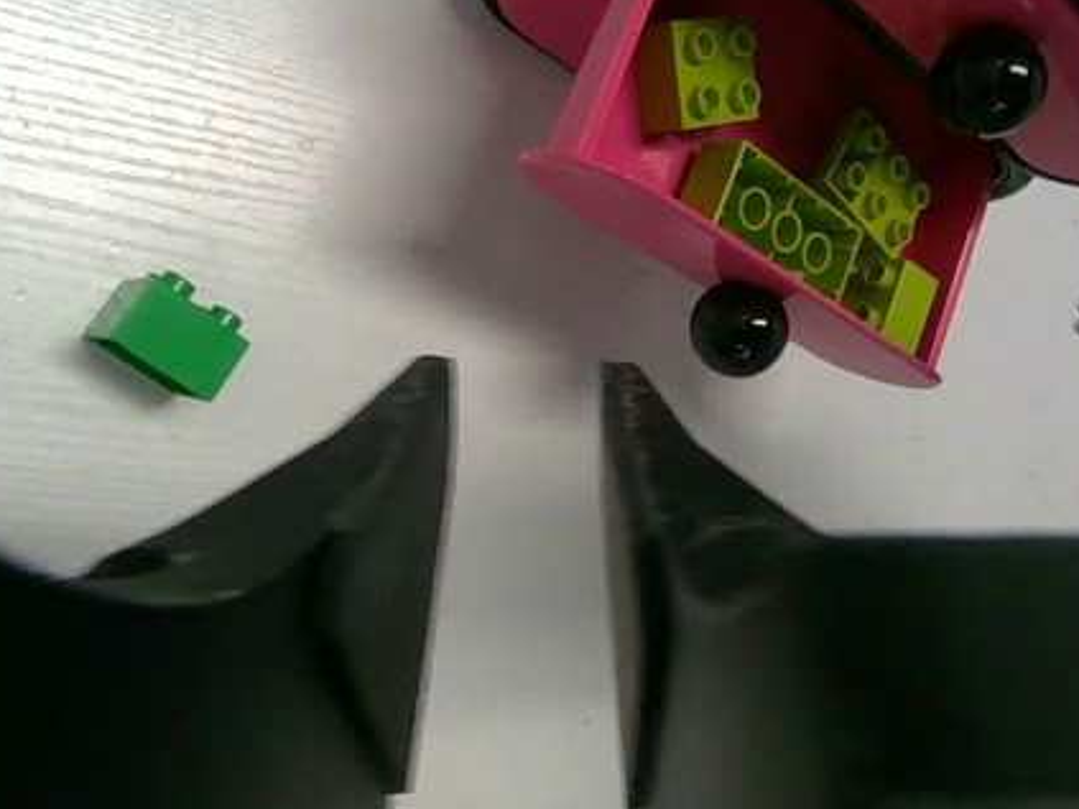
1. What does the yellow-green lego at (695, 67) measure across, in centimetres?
3.7 centimetres.
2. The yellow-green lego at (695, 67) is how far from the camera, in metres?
0.294 metres.
